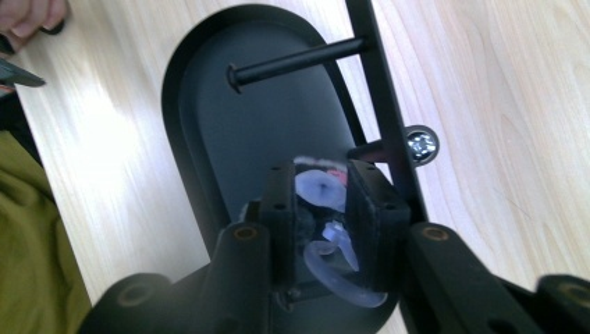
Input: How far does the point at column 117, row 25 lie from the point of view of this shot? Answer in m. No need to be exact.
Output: 0.28 m
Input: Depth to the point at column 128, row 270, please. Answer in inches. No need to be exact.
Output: 12 in
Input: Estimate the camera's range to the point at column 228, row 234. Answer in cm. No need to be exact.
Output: 7 cm
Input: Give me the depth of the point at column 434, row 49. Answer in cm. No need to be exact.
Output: 26 cm
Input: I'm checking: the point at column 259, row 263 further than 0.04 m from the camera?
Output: yes
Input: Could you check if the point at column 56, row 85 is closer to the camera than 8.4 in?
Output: no
